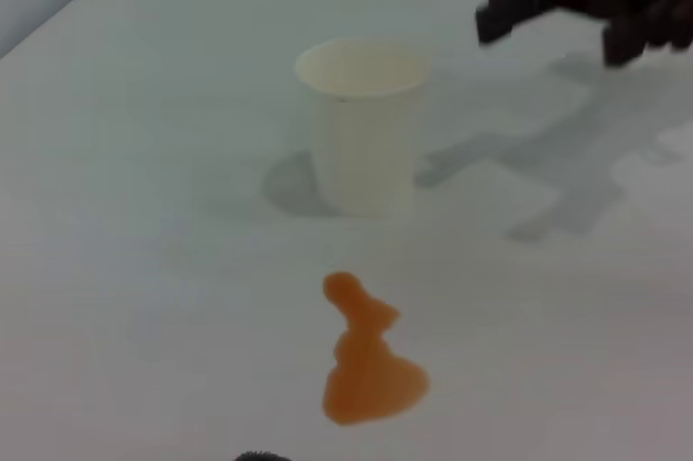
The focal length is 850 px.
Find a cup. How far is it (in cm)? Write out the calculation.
Pixel: (366, 125)
Opposite edges: (361, 38), (361, 216)
Apparent size = 216 - 38 = 178 px
Physical size ~ 9.9 cm
Distance from the camera = focal length * physical size / apparent size = 850 * 9.9 / 178 = 47.3 cm
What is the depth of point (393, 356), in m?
0.375
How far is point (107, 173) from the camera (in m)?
0.526
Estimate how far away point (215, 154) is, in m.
0.537
